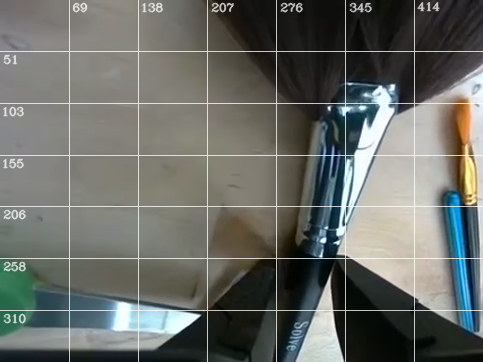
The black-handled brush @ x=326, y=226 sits 2.2cm from the gripper's fingertips.
